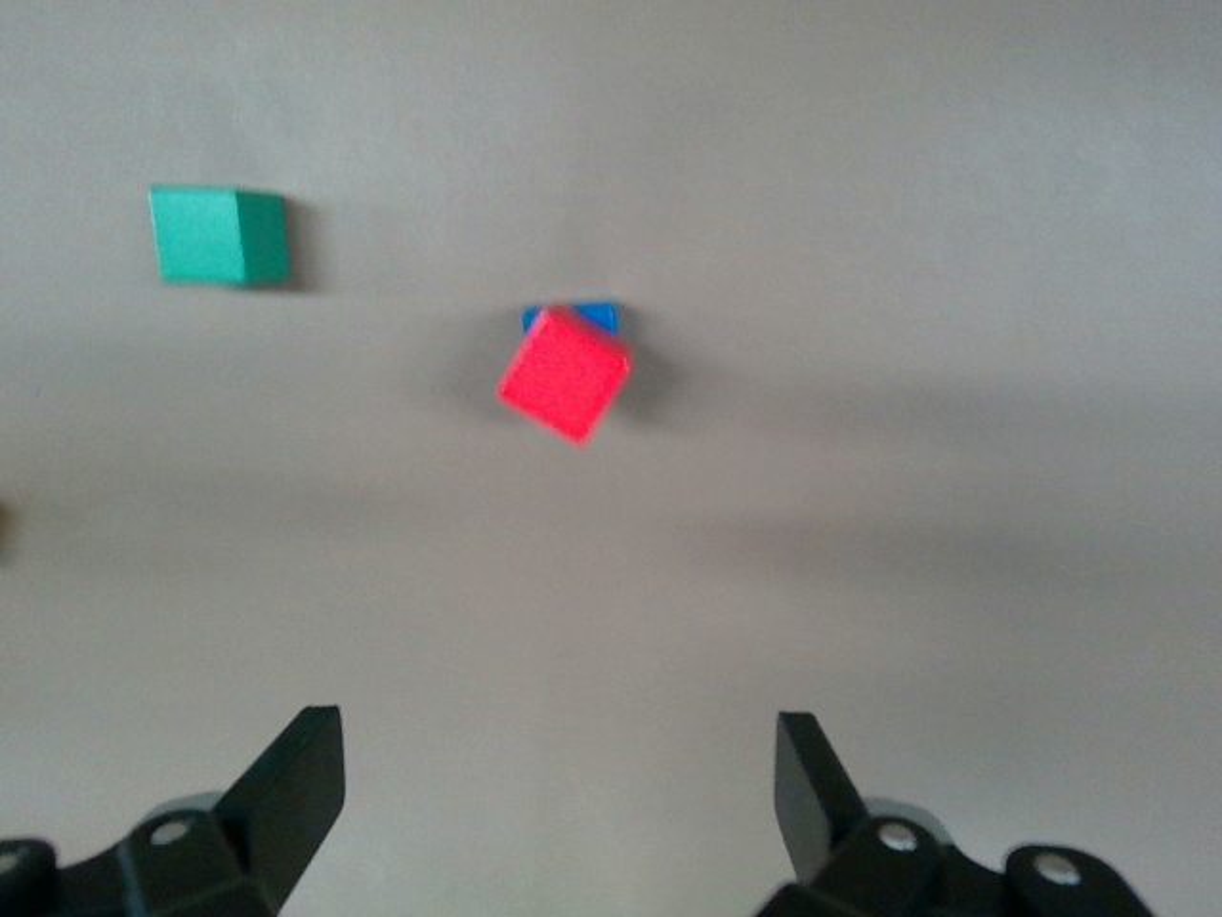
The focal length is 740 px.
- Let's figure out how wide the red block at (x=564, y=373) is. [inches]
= 2.0
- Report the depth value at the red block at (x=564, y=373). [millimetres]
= 351
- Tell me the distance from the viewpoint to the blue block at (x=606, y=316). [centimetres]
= 39.5
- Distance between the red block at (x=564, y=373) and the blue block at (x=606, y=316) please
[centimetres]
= 5.9
